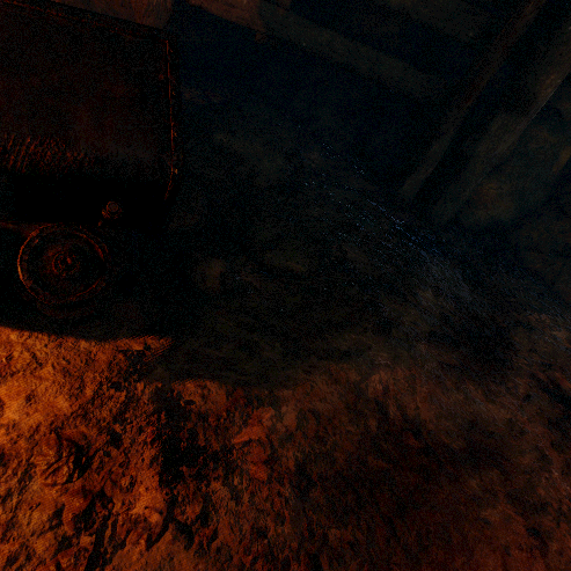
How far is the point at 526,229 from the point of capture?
448 cm

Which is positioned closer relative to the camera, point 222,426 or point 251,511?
point 251,511

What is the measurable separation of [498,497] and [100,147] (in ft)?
9.10

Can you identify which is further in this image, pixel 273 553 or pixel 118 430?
pixel 118 430

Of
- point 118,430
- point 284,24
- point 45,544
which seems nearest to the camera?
point 45,544

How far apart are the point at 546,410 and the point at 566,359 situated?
789 mm

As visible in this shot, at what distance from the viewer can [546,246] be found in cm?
432

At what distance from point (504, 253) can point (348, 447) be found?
3.37 meters

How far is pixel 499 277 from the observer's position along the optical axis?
397cm

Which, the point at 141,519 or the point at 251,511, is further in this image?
the point at 251,511

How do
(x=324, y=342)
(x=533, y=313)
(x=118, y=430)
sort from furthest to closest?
(x=533, y=313) > (x=324, y=342) > (x=118, y=430)

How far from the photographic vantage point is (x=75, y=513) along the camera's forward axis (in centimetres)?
141

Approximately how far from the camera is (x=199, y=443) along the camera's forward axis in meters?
1.74

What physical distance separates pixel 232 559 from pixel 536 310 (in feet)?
11.7

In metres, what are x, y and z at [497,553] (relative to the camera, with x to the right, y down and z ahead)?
(1.07, 1.36, 1.98)

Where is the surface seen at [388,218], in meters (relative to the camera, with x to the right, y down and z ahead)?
(1.05, -0.70, 3.96)

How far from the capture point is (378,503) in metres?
1.93

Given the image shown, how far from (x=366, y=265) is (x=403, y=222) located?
1.19m

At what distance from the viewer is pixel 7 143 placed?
1.40m

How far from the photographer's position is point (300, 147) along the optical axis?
4.25 metres

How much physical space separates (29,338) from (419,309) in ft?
8.56

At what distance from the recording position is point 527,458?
2.46 metres

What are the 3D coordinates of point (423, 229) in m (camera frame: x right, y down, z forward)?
(1.44, -0.59, 4.07)
